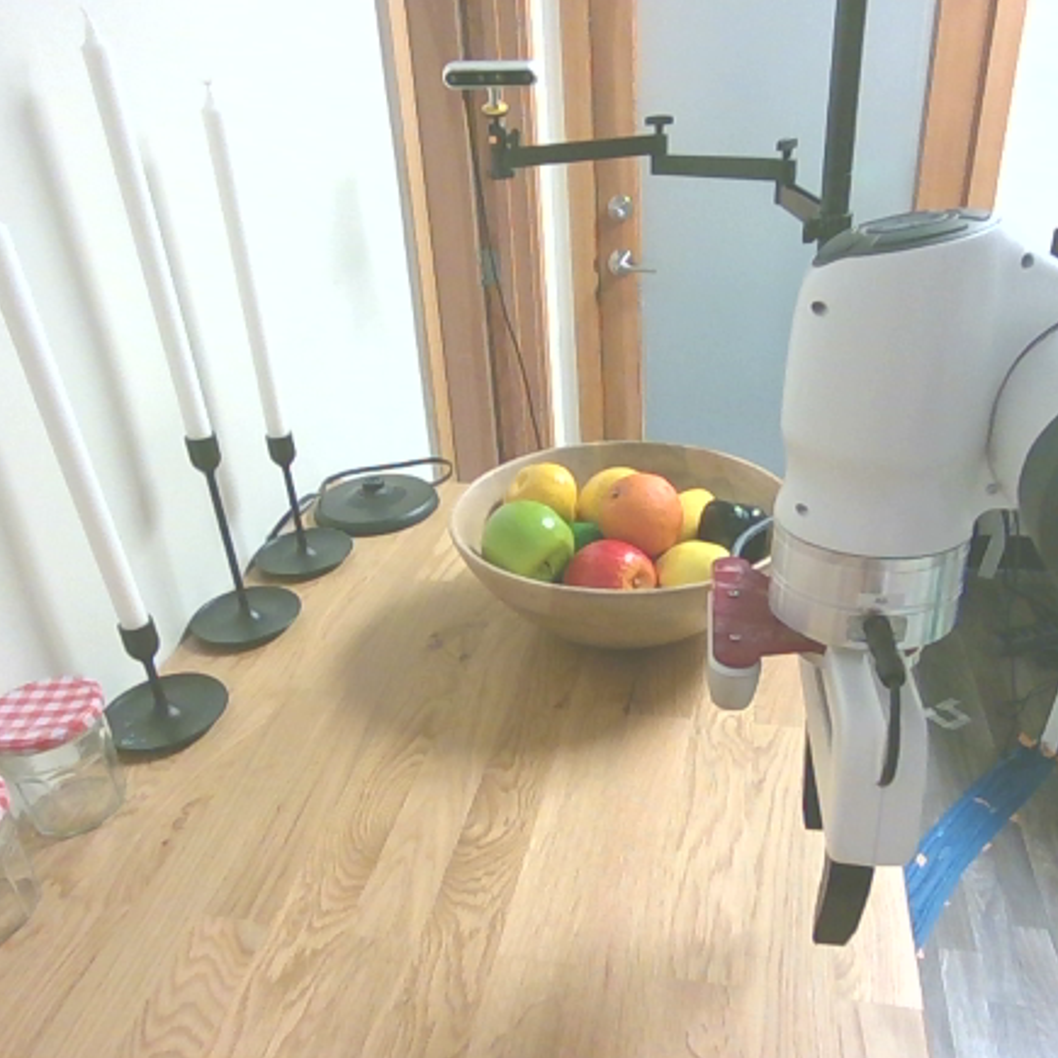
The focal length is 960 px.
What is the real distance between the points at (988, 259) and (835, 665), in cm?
17.6
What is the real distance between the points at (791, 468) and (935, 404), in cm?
6.8
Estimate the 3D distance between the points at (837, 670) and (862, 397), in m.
0.120
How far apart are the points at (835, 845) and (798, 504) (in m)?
0.147
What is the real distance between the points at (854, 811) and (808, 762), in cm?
16.1
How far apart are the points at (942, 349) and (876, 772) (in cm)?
17.0
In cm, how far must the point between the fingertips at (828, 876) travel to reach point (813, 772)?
5.8
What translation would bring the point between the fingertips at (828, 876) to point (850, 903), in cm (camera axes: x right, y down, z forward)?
-0.8, -0.6, -6.2
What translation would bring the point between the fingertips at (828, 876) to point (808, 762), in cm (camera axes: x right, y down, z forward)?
-0.7, -6.2, 1.5
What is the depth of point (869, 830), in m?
0.402
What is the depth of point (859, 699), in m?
0.400
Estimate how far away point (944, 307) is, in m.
0.363
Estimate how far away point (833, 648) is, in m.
0.440
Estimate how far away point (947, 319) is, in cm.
36.5
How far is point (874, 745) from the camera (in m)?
0.391
